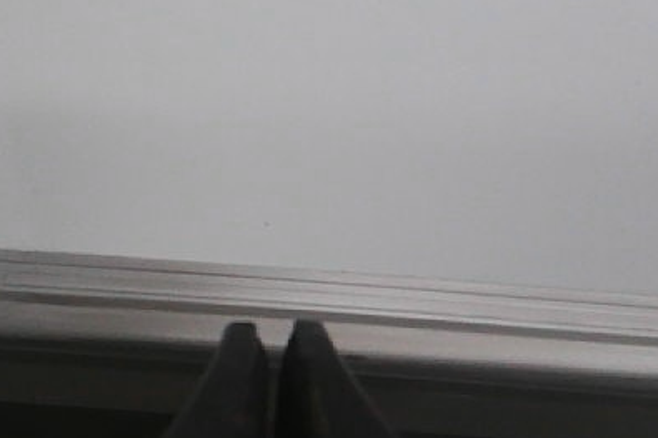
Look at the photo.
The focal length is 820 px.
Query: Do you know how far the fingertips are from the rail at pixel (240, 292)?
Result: 2.7in
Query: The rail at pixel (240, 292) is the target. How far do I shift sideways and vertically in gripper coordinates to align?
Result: 0.3in to the left; 0.9in down
